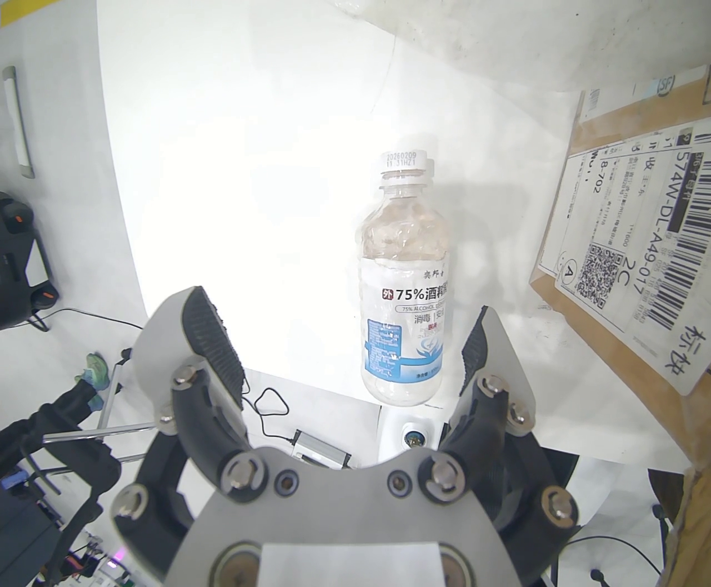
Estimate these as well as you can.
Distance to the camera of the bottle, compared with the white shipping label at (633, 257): farther.
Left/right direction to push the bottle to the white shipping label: right.
